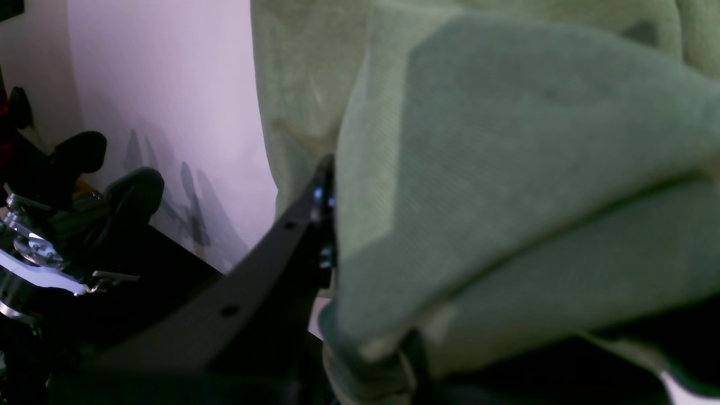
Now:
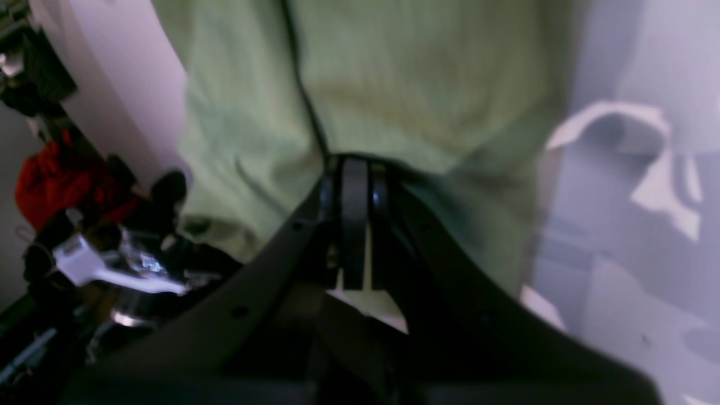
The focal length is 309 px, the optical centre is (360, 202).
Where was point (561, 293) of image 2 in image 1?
hidden
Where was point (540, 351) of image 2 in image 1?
on the gripper
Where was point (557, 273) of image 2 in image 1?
hidden
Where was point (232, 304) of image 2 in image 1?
on the gripper
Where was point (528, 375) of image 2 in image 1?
on the gripper
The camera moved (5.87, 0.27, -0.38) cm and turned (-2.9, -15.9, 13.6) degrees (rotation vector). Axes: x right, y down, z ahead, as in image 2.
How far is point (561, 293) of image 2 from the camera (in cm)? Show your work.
Match in image 1: hidden, so can't triangulate
Depth: about 13.2 cm
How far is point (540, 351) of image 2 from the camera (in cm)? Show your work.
Match in image 1: it moves with the camera, so can't triangulate
Depth: about 5.0 cm
